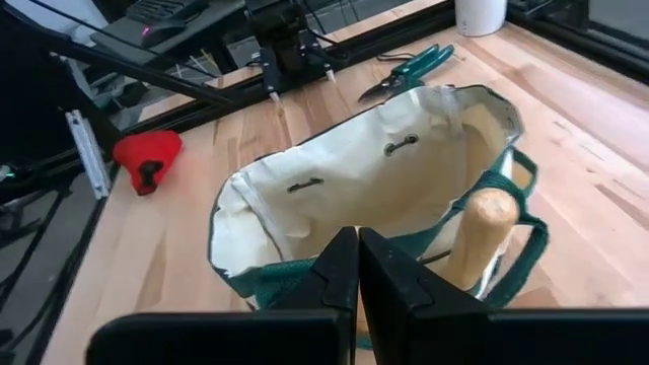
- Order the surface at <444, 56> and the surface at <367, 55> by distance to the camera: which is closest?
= surface at <444, 56>
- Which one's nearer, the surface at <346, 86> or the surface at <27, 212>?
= surface at <346, 86>
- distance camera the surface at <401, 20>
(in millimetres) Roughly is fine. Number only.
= 634
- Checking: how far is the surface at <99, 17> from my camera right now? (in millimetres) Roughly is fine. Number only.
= 2887
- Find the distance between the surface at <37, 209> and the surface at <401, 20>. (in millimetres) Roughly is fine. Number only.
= 2844
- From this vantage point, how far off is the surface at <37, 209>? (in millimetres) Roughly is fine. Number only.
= 2317
